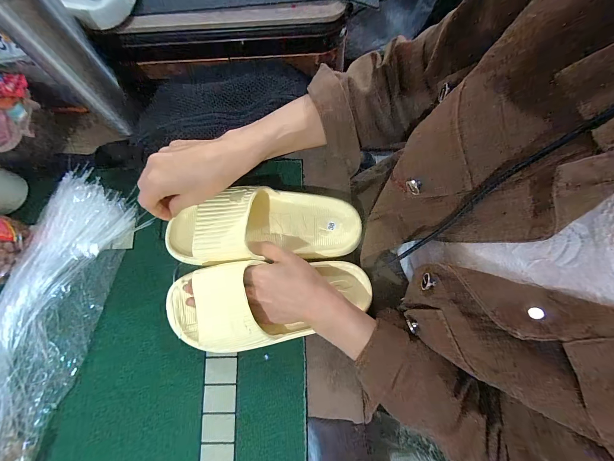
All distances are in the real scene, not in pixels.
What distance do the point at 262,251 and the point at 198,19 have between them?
0.947 feet

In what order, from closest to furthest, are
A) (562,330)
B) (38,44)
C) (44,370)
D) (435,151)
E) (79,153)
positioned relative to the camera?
(562,330) → (435,151) → (38,44) → (44,370) → (79,153)

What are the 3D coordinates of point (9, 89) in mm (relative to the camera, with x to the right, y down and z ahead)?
(-377, -178, 336)

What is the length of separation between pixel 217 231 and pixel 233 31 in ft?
0.815

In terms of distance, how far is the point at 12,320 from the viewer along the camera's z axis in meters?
0.334

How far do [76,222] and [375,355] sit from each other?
396 millimetres

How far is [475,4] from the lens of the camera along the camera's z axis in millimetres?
205

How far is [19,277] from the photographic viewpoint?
337mm

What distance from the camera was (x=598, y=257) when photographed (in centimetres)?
15.6

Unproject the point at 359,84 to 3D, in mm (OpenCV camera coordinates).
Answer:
(57, -158, 288)

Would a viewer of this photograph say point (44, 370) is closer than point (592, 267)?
No

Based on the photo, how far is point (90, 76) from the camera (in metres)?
0.323

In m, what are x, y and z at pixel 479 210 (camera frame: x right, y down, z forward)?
(0.143, -0.017, 0.219)

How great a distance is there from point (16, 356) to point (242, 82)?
1.513 ft

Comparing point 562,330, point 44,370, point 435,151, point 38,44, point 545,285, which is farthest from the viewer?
point 44,370

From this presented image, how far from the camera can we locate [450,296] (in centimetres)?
23.3

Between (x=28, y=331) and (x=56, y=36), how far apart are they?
34.5 cm

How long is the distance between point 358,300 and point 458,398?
0.429 ft

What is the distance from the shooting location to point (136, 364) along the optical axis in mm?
343

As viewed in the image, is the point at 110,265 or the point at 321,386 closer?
the point at 321,386

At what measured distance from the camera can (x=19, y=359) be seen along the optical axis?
1.073ft

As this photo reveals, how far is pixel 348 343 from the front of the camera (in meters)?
0.286

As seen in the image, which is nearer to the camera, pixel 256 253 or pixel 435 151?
pixel 435 151
